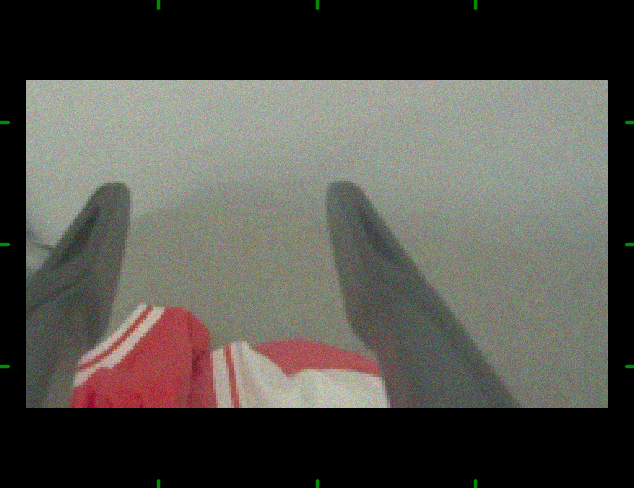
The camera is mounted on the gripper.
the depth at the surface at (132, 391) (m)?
0.255 meters
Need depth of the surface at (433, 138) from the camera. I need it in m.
0.527 meters
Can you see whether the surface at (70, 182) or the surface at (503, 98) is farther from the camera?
the surface at (70, 182)
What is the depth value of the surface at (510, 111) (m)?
0.494 meters
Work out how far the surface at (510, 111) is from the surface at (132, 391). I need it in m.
0.420 meters
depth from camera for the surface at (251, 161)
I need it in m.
0.587 meters
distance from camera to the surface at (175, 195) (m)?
0.645 meters
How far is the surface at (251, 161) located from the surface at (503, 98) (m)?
0.277 meters
